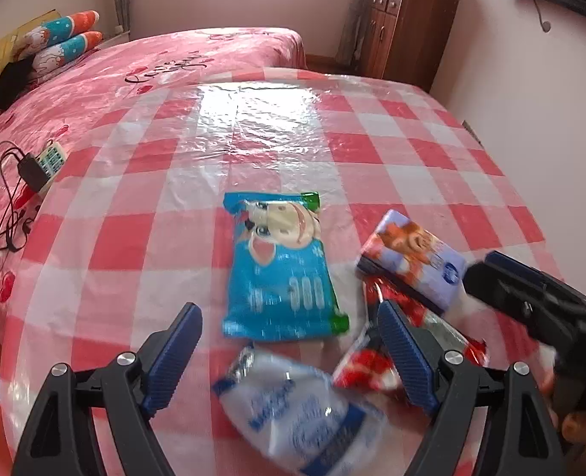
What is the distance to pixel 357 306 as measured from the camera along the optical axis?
17.0 centimetres

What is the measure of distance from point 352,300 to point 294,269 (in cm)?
5.2

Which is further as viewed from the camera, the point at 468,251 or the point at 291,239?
the point at 468,251

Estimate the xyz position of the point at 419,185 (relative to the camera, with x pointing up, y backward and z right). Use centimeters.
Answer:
(5.4, -24.8, 13.3)

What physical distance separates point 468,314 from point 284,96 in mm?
348

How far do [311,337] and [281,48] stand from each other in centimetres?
113.3

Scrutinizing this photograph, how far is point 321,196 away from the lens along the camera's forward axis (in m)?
0.227

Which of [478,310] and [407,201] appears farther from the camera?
[407,201]

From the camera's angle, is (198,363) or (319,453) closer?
(319,453)

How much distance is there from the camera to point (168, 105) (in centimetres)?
31.5

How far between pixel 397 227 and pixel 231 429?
0.563 feet

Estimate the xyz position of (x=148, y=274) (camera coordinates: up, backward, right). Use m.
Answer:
(-0.027, -0.170, -0.105)

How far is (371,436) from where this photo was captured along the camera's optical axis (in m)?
0.105

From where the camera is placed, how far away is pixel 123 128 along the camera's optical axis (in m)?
0.279

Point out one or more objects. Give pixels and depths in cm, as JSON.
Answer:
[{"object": "checked table", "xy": [165, 233], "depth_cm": 19.2}]

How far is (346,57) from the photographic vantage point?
196.6cm

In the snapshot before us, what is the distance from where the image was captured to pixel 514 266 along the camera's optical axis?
14.5 cm

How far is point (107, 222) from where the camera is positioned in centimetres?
19.4
